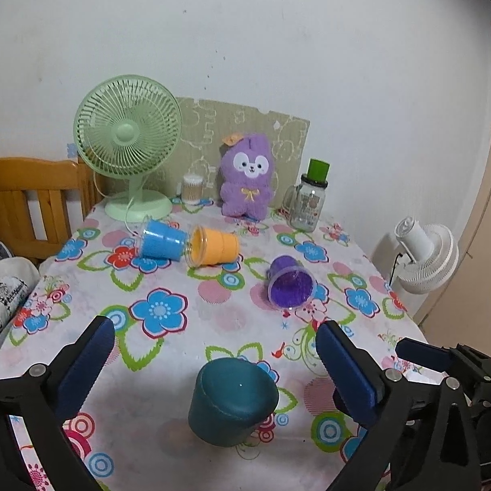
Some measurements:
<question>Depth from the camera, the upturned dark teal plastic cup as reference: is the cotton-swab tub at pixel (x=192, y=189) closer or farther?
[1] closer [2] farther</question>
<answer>2</answer>
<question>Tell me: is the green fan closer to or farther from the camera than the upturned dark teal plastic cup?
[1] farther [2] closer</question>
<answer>1</answer>
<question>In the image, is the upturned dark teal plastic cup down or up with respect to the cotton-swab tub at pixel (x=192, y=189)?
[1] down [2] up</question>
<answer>1</answer>
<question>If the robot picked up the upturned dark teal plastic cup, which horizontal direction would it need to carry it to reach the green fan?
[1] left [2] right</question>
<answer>1</answer>
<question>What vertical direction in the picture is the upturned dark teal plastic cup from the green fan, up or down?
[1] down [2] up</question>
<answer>1</answer>
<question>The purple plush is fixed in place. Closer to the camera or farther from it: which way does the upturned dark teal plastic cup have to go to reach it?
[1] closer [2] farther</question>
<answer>2</answer>
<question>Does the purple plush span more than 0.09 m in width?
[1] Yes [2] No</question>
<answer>1</answer>
